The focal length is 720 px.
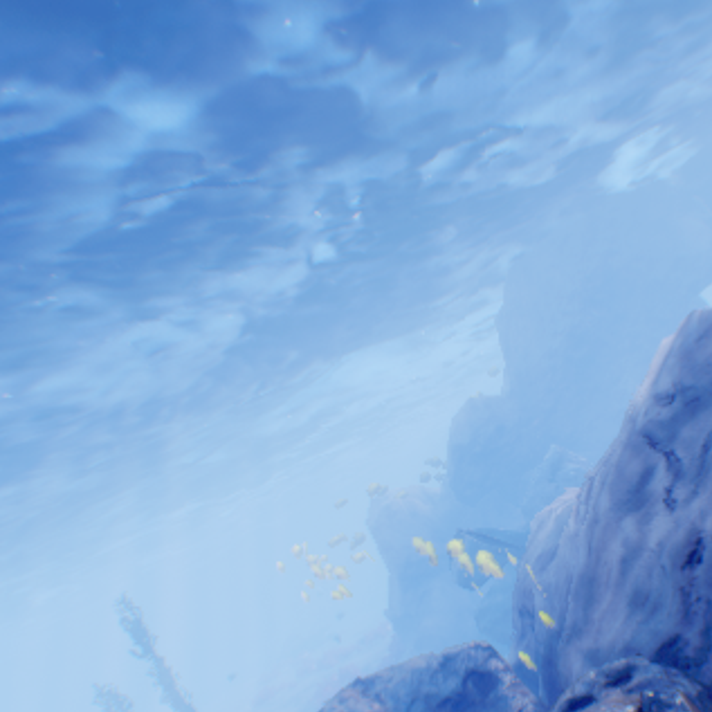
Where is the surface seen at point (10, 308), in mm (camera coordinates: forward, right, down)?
(16619, -6700, -716)

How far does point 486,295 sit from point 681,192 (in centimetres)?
945

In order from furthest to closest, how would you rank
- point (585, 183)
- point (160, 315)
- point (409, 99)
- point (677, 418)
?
1. point (585, 183)
2. point (160, 315)
3. point (409, 99)
4. point (677, 418)

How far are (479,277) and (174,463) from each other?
17016 mm

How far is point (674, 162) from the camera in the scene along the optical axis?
27.9m

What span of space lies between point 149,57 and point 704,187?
24055mm

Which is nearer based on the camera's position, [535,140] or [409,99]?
[409,99]

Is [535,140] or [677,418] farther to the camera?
[535,140]

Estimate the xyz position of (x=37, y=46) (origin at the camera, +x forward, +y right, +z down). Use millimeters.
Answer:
(10978, -3808, -3726)

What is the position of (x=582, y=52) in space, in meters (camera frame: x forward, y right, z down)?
(17.02, 5.26, -6.71)

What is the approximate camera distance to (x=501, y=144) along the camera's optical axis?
1959 centimetres

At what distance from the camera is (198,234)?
17.1m

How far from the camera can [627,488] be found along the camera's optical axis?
6055 millimetres

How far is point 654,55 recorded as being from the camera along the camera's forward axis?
18.7 meters

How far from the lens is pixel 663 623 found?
15.6ft

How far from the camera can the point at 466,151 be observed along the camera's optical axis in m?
19.1

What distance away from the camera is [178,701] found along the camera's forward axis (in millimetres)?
26627

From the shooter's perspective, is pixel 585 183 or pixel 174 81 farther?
pixel 585 183

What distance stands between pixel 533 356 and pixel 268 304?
11.2m

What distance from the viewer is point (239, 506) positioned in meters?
61.6

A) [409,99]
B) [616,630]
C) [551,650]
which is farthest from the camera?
[409,99]

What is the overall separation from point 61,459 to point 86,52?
1902cm

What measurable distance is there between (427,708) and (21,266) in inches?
453
